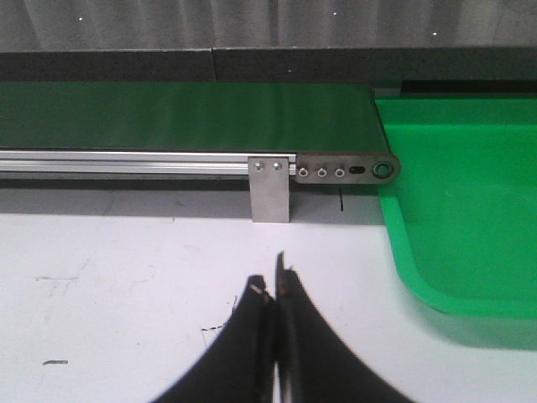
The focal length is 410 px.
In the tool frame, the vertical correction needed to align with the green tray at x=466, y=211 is 0.075 m down.
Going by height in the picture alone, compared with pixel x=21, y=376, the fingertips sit higher.
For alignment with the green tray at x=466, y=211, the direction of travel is right.
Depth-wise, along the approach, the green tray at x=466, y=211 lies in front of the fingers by 0.243 m.
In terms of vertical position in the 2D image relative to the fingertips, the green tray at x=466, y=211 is further up.
